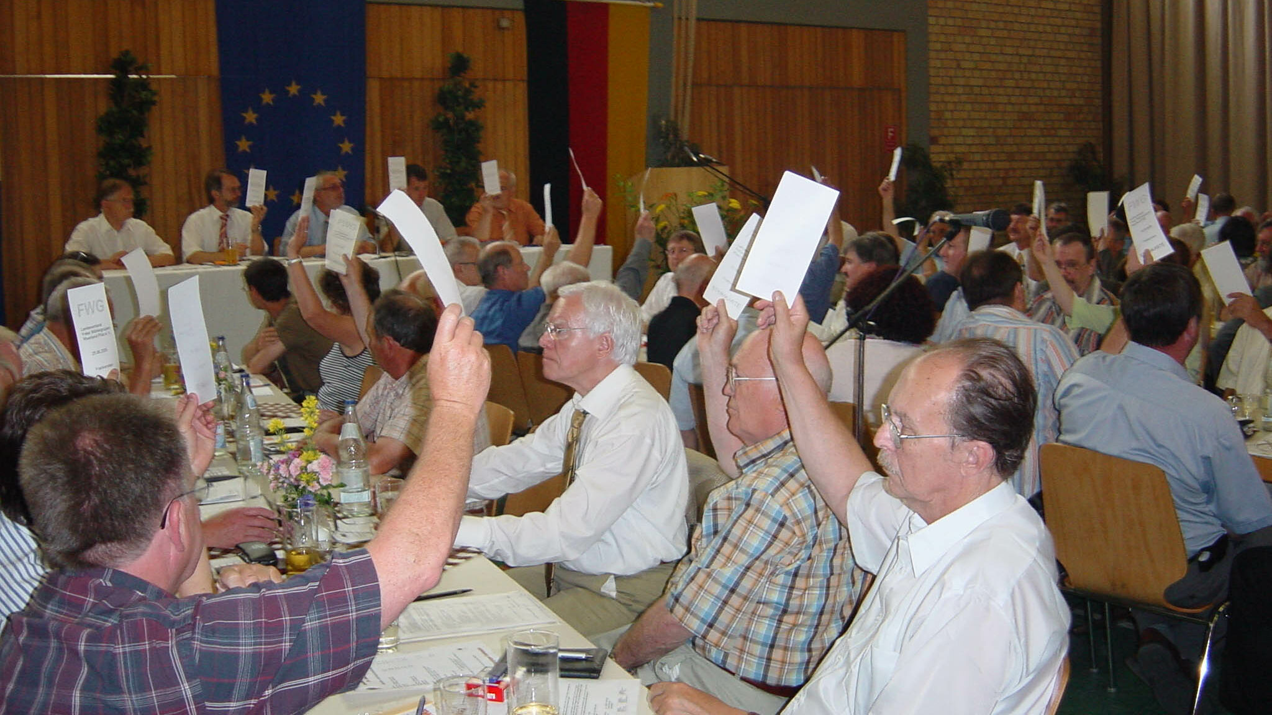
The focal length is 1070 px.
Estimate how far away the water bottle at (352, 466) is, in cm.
297.7
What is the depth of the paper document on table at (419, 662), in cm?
195.2
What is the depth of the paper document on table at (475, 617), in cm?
219.1
